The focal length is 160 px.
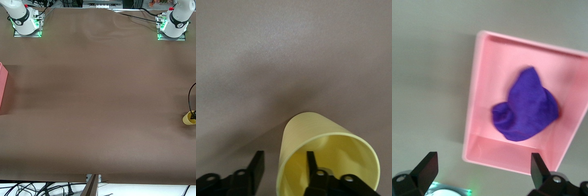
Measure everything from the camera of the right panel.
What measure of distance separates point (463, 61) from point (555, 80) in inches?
9.49

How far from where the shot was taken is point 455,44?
395 millimetres

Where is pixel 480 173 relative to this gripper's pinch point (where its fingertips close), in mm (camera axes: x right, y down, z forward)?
(-30, 213, 412)

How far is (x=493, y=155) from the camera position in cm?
45.2

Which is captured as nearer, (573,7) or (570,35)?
(573,7)

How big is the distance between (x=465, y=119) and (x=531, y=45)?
28.2 centimetres

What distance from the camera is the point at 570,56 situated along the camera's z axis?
371 mm

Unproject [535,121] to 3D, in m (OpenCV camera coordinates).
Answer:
(0.128, 0.066, 0.434)

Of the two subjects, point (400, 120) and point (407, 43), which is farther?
point (400, 120)

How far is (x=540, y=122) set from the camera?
435mm

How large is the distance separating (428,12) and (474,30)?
11.5 cm

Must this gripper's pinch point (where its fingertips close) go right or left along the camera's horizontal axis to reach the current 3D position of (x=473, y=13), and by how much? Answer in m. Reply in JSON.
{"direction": "left", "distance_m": 0.033}

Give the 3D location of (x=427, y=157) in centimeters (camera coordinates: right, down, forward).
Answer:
(-5.5, 5.1, 13.8)

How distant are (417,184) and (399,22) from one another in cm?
40.7

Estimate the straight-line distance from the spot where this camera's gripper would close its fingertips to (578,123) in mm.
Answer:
277

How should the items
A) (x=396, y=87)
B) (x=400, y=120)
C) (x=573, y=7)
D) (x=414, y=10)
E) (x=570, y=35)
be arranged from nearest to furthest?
1. (x=573, y=7)
2. (x=570, y=35)
3. (x=414, y=10)
4. (x=396, y=87)
5. (x=400, y=120)

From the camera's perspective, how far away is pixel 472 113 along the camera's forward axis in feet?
1.203

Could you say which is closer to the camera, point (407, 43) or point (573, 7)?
point (573, 7)

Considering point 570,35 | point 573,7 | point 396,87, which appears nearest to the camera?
point 573,7

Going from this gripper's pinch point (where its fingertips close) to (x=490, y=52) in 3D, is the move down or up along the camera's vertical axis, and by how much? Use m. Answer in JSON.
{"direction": "up", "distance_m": 0.173}

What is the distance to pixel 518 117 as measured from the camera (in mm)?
419

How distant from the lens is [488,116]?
0.471 m

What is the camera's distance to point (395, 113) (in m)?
0.510

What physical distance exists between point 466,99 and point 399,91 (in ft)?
0.662

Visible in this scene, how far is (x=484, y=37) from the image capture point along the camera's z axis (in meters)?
0.299

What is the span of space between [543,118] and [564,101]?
0.075 metres

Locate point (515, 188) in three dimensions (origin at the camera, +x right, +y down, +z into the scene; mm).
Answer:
(95, 342, 588)
